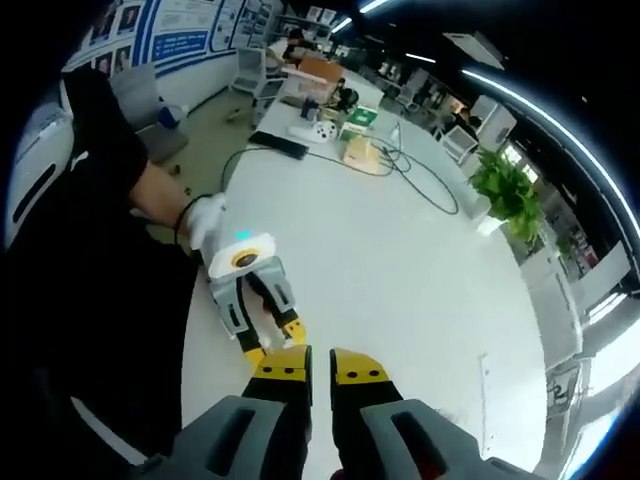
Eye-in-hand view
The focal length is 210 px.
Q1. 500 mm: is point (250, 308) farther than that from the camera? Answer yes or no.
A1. No

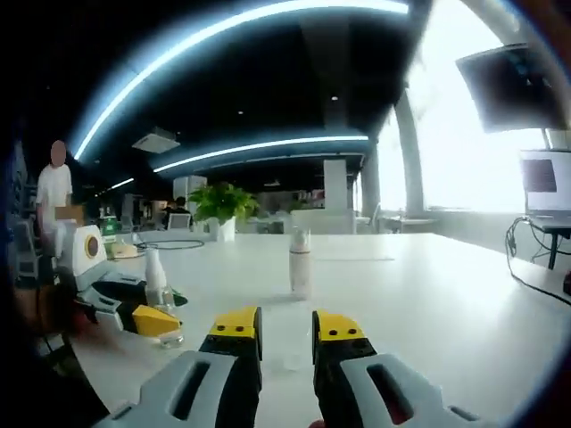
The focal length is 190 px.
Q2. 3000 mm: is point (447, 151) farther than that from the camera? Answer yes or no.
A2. No

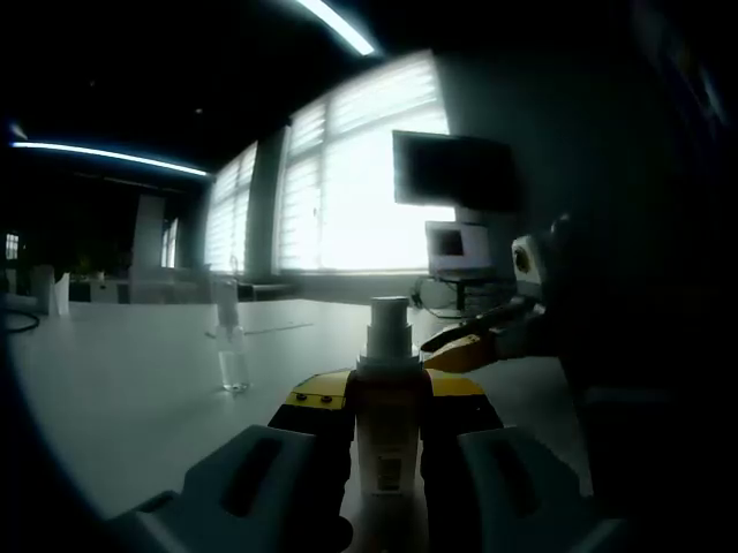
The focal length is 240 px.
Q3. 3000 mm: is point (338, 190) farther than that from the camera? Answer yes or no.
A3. No

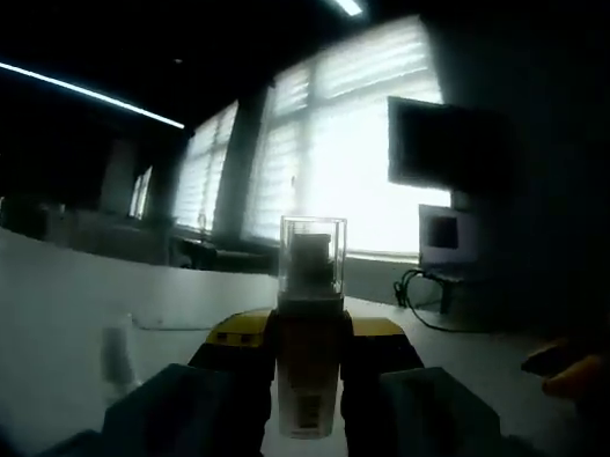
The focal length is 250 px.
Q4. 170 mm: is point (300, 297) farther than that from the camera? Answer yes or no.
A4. No

